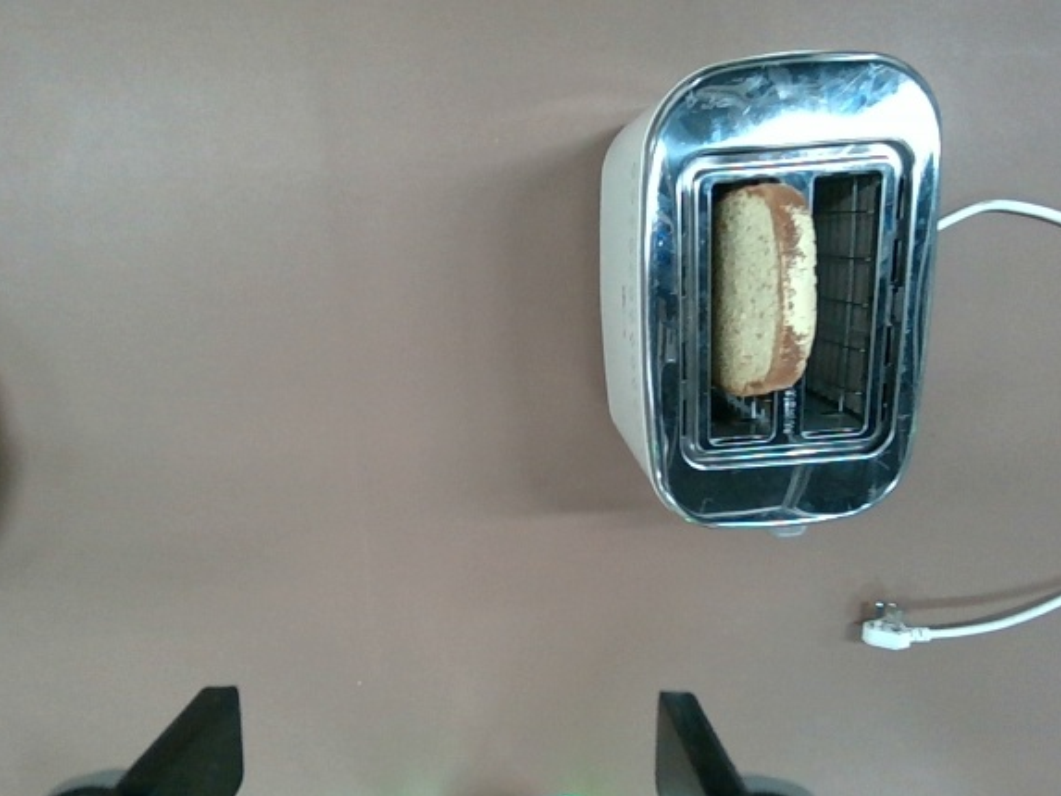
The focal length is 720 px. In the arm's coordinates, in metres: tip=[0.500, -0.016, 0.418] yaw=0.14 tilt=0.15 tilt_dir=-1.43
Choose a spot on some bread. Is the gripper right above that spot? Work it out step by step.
Bread: pixel (763, 226)
Going straight down, the gripper lands at: (482, 383)
Gap right in the image ≈ 0.143 m
Gap up in the image ≈ 0.111 m
Image right, in the arm's axes = (cos(yaw), sin(yaw)) = (cos(0.14), sin(0.14)) = (0.990, 0.140)
Image up, in the arm's axes = (-sin(yaw), cos(yaw)) = (-0.140, 0.990)
Move = gap right * image right + gap up * image up = 0.143 * (0.990, 0.140) + 0.111 * (-0.140, 0.990) = (0.126, 0.130) m
Target = tip + move = (0.500, -0.016) + (0.126, 0.130) = (0.626, 0.114) m
Distance to move = sqrt(0.126^2 + 0.130^2) = 0.181 m
Lined up (within 0.02 m)? 0.181 >= 0.02, so no
